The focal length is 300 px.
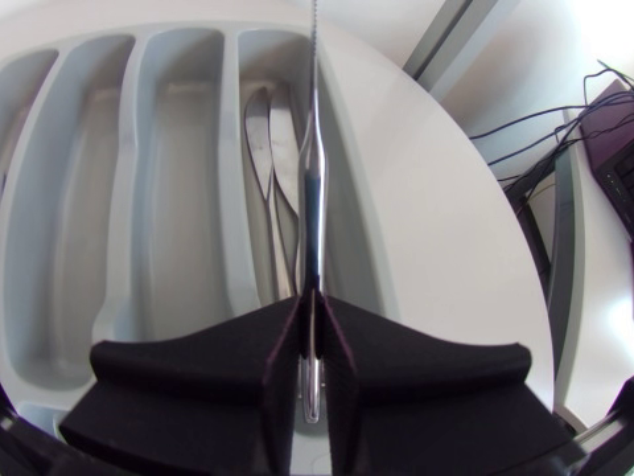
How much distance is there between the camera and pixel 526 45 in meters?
0.47

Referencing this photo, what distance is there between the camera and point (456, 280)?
8.47 inches

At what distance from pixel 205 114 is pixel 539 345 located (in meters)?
0.36

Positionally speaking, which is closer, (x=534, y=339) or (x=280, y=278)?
(x=280, y=278)

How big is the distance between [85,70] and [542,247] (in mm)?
1781

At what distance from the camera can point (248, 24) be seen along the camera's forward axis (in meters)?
0.18

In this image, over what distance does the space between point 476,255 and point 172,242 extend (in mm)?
232

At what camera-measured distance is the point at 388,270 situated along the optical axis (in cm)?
14.4

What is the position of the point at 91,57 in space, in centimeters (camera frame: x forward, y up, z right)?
(14.4, 13.1, -16.8)

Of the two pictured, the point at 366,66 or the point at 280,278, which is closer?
the point at 280,278

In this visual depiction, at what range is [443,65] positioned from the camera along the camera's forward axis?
0.930 ft

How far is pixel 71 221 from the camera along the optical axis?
5.75 inches

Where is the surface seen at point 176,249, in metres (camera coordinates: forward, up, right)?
(0.163, -0.007, -0.082)

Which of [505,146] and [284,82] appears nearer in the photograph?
[284,82]

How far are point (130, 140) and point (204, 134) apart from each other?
0.06 m

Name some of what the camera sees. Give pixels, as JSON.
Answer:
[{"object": "knife", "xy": [312, 187]}]

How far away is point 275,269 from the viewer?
0.17m

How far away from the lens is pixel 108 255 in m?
0.13
